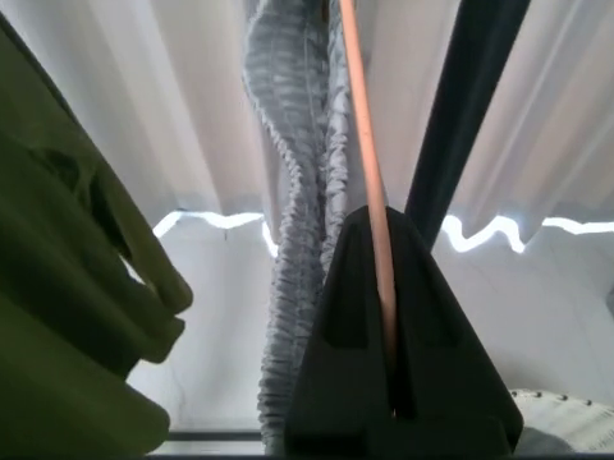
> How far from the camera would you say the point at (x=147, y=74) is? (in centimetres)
95.1 centimetres
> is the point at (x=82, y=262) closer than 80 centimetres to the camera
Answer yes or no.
yes
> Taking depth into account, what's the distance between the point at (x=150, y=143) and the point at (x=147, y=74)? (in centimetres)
22.6 centimetres
